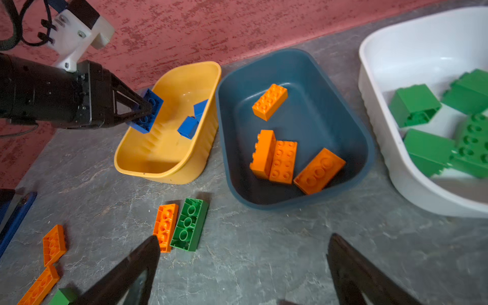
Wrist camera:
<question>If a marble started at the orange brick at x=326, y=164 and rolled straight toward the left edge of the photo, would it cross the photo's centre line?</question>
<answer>Yes.</answer>
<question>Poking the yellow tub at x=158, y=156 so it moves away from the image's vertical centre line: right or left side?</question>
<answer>Right.</answer>
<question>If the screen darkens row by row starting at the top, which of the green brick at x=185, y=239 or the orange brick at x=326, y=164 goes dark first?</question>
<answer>The orange brick.</answer>
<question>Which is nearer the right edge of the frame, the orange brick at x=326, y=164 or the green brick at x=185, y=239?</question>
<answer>The orange brick.</answer>
